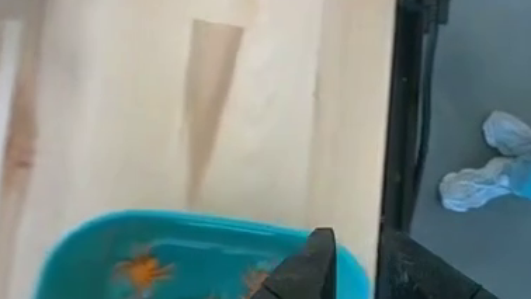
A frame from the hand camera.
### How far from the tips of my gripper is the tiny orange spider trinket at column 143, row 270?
Distance from the claw tips to the tiny orange spider trinket at column 143, row 270 is estimated at 19.2 centimeters.

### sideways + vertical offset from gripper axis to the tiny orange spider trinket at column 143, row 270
Aligning the claw with the tiny orange spider trinket at column 143, row 270 in the tool frame takes 11.2 centimeters to the left and 8.6 centimeters down.

